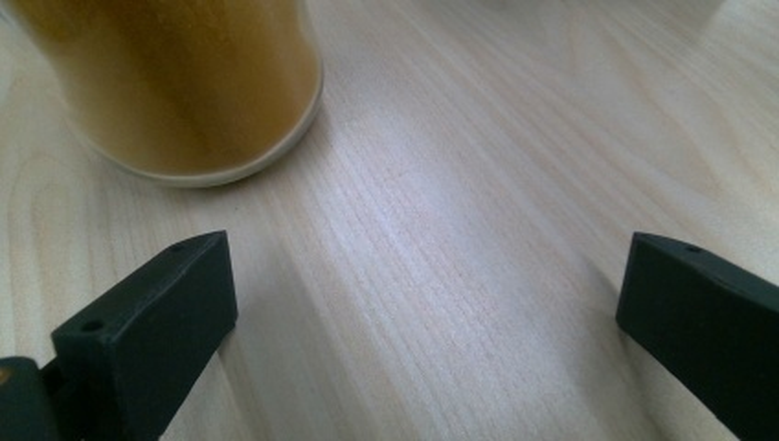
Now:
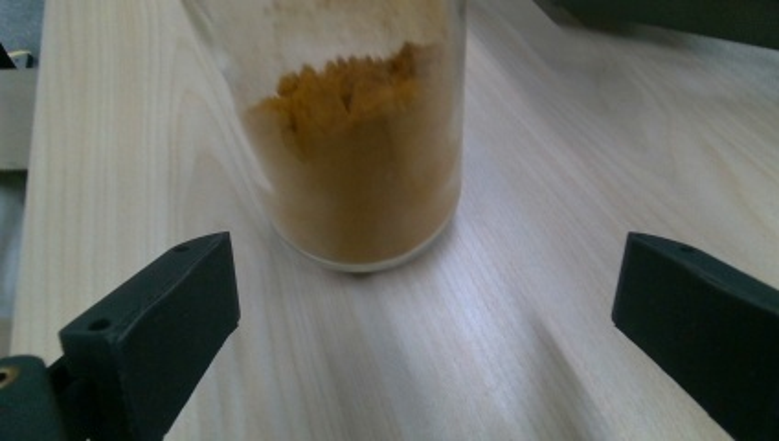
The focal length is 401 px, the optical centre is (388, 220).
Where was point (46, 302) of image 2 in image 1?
out of view
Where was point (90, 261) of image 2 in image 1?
out of view
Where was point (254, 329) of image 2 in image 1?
hidden
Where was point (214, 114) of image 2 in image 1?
hidden
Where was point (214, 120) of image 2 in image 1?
hidden
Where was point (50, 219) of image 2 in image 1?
out of view
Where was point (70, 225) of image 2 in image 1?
out of view
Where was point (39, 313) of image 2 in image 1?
out of view
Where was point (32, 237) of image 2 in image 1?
out of view
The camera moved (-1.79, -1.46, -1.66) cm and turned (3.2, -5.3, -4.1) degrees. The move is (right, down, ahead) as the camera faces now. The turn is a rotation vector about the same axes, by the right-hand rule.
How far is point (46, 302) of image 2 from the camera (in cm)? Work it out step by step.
Same point in image 1: out of view, so can't triangulate
Estimated depth ≈ 14.8 cm
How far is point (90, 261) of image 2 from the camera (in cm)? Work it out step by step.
Same point in image 1: out of view, so can't triangulate
Estimated depth ≈ 15.6 cm
